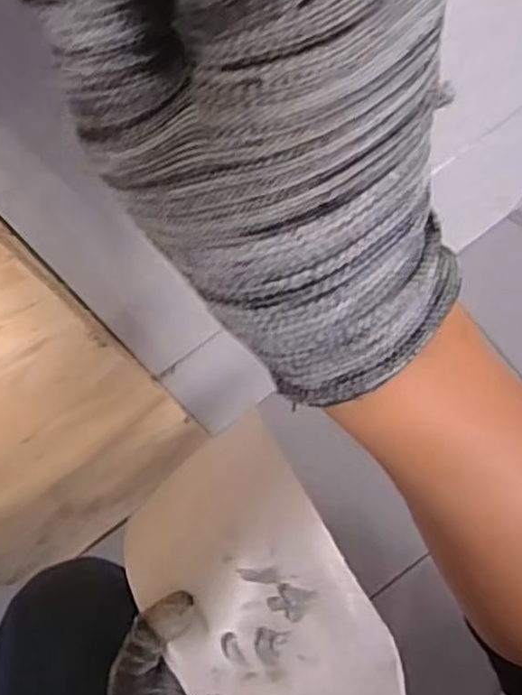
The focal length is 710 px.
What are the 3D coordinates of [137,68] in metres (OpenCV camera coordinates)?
(-0.022, -0.049, 0.124)

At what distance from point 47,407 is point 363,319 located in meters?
0.23

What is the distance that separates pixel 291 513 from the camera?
1.399 ft

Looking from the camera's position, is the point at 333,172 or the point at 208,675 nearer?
the point at 333,172

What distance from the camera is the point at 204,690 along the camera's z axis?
41.8 centimetres

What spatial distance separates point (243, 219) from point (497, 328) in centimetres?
81.7

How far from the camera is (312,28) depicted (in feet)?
0.34

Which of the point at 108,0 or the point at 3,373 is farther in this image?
the point at 3,373

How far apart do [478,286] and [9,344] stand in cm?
74.0

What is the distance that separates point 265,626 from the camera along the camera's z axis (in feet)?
1.41

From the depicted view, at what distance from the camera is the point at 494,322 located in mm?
888

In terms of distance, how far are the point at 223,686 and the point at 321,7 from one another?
1.334 ft

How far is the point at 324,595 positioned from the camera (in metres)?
0.43

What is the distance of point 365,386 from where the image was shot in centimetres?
16.6

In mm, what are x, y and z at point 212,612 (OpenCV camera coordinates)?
(-29, 159, 423)

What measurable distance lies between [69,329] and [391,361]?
15.4 centimetres

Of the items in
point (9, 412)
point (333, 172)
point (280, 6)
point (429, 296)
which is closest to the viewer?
point (280, 6)

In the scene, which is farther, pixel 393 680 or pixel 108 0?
pixel 393 680

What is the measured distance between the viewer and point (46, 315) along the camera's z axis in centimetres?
25.6

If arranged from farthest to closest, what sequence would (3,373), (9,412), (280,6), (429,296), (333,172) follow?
(9,412) → (3,373) → (429,296) → (333,172) → (280,6)

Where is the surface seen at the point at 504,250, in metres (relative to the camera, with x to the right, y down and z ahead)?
(0.305, -0.122, 0.903)

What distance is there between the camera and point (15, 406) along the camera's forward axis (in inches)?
12.32
